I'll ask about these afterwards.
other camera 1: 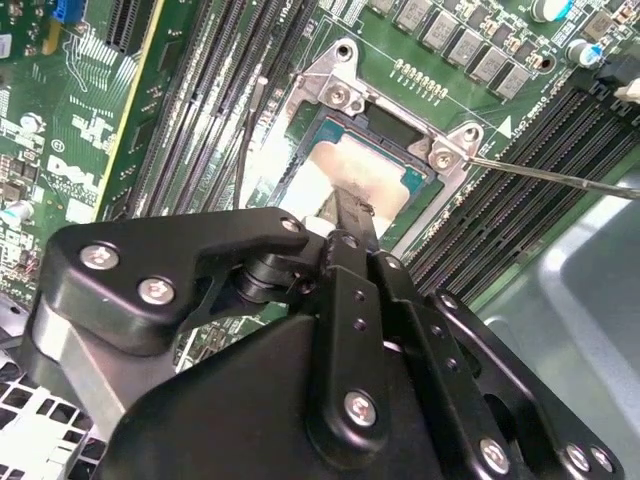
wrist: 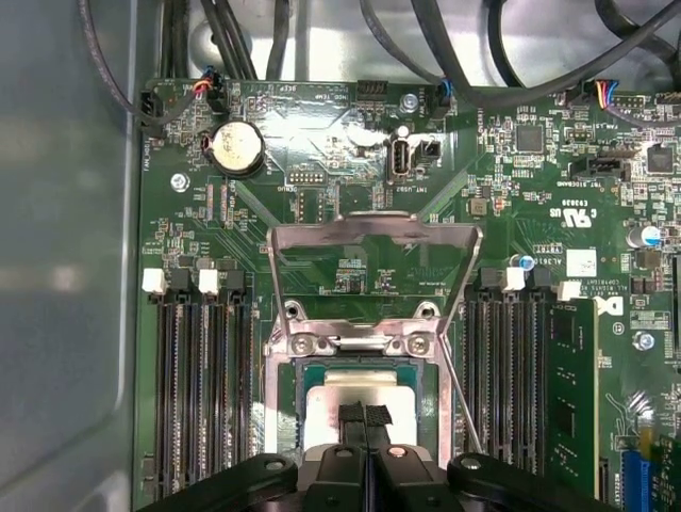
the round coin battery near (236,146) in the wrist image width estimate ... 2.3 cm.
